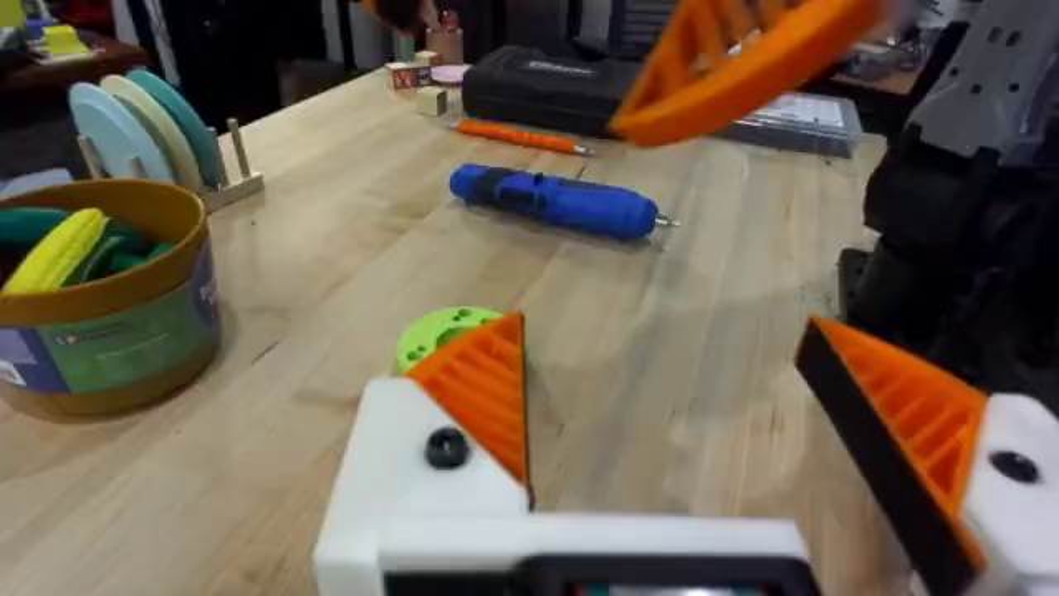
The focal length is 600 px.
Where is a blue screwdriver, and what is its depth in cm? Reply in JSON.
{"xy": [555, 197], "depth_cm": 56.2}
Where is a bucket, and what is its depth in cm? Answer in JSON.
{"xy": [108, 298], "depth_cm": 31.5}
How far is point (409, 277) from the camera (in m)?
0.504
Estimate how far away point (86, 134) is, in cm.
52.6
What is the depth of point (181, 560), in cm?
29.4
